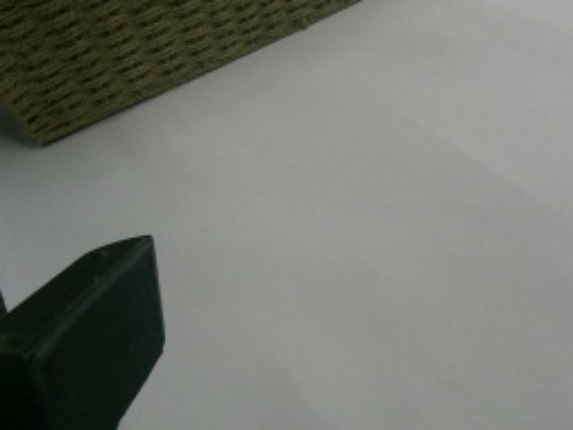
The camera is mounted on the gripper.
Need the farther of the spot at (347, 243) and the spot at (170, 191) from the camera. -> the spot at (170, 191)
is the spot at (551, 112) further away than 0.2 m from cam
Reply YES or NO. -> YES
Any idea how far the spot at (309, 331) is from the spot at (347, 243), in meters? -> 0.059 m
For this image, determine the depth of the spot at (263, 385). (Unit: meters) -> 0.240 m
Which is at a greater distance from the camera, the spot at (309, 331) or the spot at (293, 50)? -> the spot at (293, 50)
Need depth of the spot at (379, 188) from the camera. (Unit: meters) -> 0.307 m
I'm wondering how far the spot at (293, 50) is from the spot at (551, 112). (Unit: meters) -> 0.209 m
